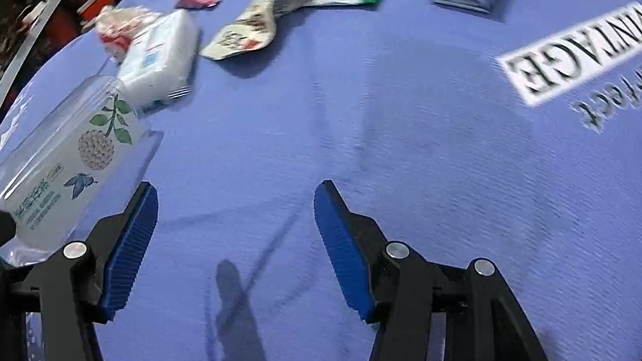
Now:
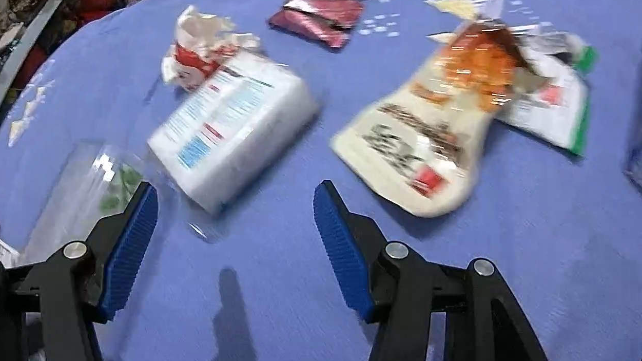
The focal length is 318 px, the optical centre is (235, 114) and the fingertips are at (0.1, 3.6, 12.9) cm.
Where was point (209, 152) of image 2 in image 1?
[134, 75]
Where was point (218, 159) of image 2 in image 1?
[139, 77]
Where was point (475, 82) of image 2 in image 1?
out of view
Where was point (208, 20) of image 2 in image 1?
[130, 7]
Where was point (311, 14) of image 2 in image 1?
out of view
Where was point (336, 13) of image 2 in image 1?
out of view
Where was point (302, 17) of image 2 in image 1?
out of view
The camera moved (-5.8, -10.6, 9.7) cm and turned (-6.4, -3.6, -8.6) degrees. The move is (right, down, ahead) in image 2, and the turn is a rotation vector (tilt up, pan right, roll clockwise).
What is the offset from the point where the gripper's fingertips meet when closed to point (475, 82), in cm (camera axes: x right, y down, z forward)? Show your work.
Same point in image 1: out of view, so can't triangulate
Estimated depth: about 13.1 cm
Right of the camera: about 12.6 cm
Down from the camera: about -1.7 cm
From the fingertips = (right, down, depth) - fingertips = (12.6, -1.7, 13.1) - (0.1, 3.6, 12.9) = (12.5, -5.3, 0.2) cm
Between the fingers? no
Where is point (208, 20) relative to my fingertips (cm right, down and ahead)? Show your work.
Same point in image 1: (130, 7)
Lens distortion: too large to triangulate
Estimated depth: about 24.4 cm
Right of the camera: about -2.2 cm
Down from the camera: about -7.5 cm
From the fingertips = (right, down, depth) - fingertips = (-2.2, -7.5, 24.4) - (0.1, 3.6, 12.9) = (-2.3, -11.1, 11.5) cm
Between the fingers? no
